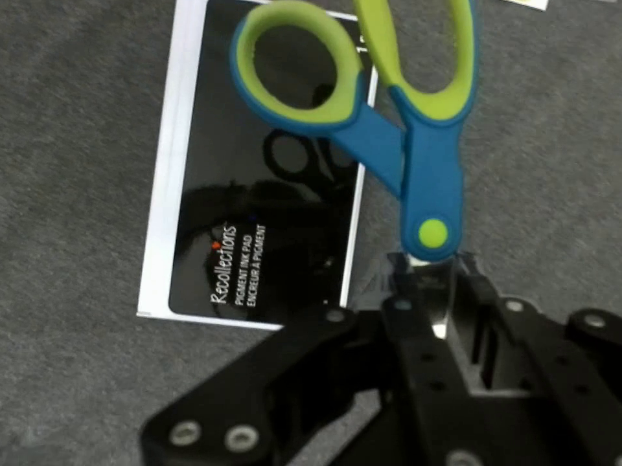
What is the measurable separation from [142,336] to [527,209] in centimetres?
26.2

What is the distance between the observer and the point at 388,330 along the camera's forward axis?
0.112 meters

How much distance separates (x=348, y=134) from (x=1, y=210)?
23.3 cm

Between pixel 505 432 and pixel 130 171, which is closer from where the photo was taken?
pixel 505 432

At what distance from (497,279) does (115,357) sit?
0.816 ft

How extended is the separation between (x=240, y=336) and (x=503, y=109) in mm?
226

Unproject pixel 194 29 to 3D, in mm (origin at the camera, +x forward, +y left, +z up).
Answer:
(290, 69, 121)

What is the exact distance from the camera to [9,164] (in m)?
0.293

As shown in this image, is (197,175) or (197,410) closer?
(197,410)

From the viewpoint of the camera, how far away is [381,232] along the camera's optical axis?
306mm

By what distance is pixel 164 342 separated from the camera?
0.991 feet

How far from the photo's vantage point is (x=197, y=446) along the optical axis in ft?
0.265

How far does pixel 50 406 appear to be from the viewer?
30.1 cm

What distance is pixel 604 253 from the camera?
12.34 inches

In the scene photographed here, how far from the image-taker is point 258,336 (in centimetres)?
30.5

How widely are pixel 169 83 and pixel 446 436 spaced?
27.3 cm

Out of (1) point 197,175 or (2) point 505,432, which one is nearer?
(2) point 505,432

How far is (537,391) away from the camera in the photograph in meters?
0.091

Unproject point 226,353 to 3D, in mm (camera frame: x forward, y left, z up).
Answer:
(305, 53, -76)

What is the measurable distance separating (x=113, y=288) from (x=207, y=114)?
120mm

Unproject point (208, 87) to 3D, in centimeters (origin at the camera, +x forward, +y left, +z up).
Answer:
(28.9, 6.0, 8.7)
